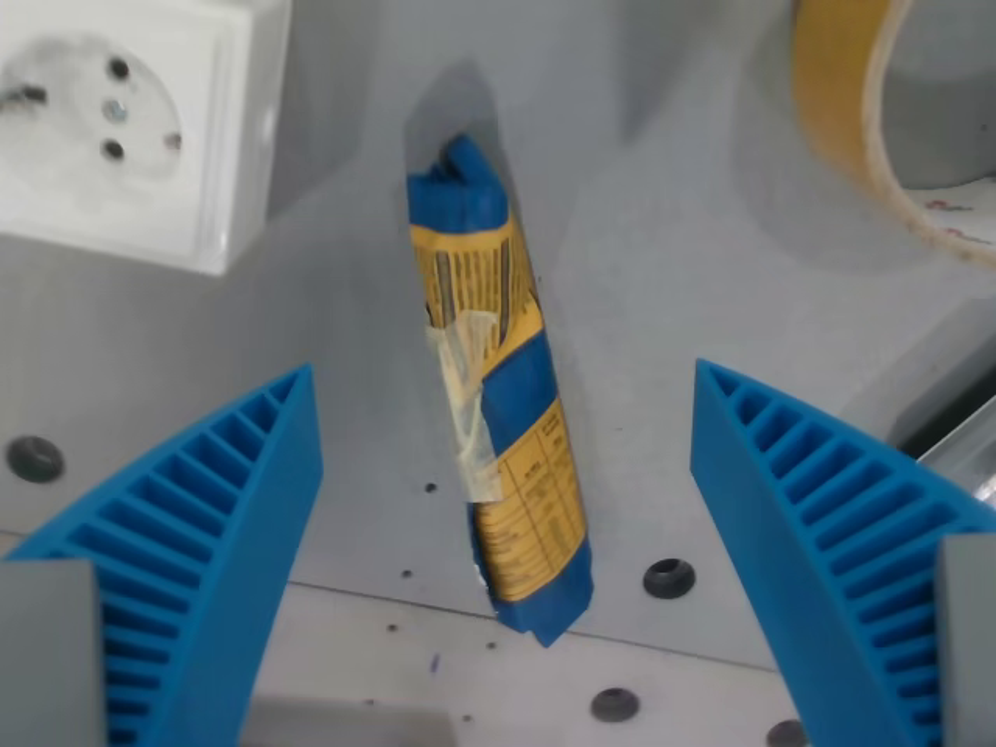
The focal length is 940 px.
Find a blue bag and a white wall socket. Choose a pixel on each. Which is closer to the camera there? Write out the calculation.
Blue bag: pixel (492, 392), depth ≈ 25.7 cm
White wall socket: pixel (125, 117), depth ≈ 21.7 cm
Compare the depths: 21.7 < 25.7
Closer: white wall socket
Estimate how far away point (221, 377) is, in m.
0.284
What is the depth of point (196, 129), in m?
0.204
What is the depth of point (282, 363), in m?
0.282
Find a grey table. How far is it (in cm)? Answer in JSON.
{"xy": [654, 280], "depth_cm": 27.4}
